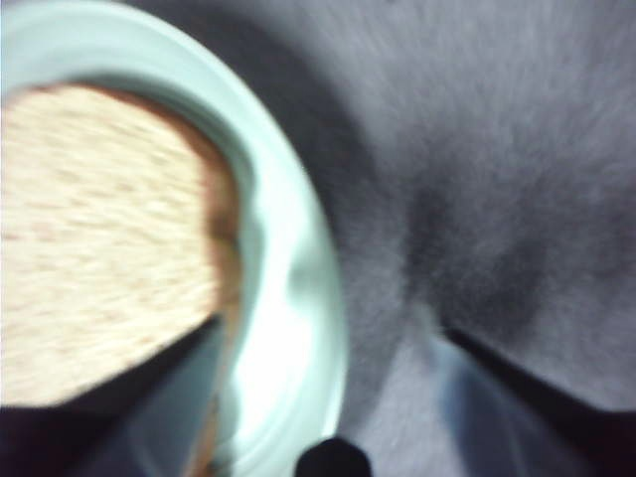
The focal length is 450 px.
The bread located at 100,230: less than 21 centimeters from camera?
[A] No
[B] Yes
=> [B] Yes
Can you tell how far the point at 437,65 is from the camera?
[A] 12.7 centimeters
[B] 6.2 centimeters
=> [A] 12.7 centimeters
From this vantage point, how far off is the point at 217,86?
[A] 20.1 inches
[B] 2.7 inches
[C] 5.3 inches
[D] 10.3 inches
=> [C] 5.3 inches
